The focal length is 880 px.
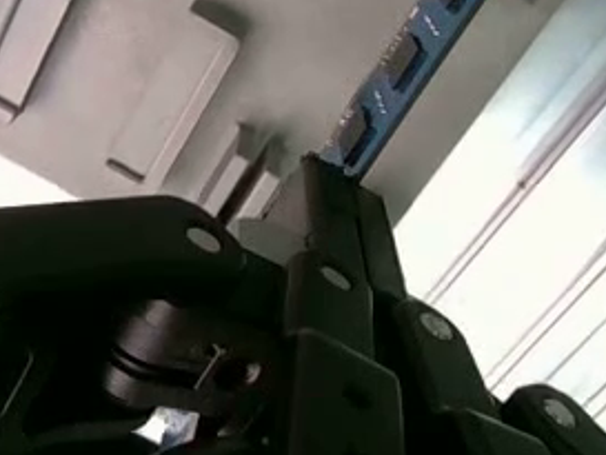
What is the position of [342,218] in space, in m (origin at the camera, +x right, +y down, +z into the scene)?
(0.006, -0.001, 0.146)

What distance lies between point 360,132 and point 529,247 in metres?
0.14

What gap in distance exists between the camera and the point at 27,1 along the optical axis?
0.812 feet

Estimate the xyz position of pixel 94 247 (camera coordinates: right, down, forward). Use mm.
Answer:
(-24, 2, 99)

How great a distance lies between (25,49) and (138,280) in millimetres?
175

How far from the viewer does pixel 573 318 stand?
12.02 inches

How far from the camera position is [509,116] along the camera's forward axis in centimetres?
27.5

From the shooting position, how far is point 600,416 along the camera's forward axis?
0.32 metres

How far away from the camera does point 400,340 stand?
122 millimetres

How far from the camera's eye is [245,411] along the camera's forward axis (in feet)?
0.34

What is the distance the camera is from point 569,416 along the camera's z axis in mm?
123

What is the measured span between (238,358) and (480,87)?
0.593 ft

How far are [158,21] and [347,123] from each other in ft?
0.35

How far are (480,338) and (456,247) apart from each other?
37mm

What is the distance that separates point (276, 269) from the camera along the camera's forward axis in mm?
124

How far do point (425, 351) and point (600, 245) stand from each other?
193mm

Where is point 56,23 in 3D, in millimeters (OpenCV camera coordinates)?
(-70, -58, 250)

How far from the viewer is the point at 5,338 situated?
8.8 cm
